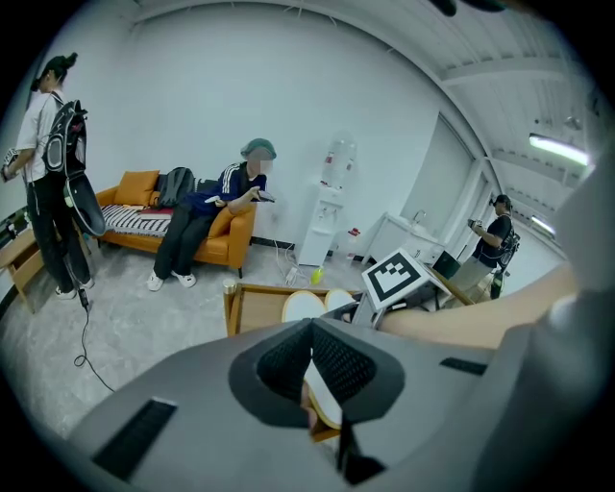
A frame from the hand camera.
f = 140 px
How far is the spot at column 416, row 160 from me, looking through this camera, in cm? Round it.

approx. 140 centimeters

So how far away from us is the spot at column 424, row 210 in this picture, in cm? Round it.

approx. 179 centimeters

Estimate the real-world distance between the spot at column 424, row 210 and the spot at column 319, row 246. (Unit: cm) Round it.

approx. 172 centimeters

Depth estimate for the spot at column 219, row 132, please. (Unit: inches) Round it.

approx. 40 inches

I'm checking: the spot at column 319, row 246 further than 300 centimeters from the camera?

no

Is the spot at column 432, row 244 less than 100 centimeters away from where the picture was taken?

no

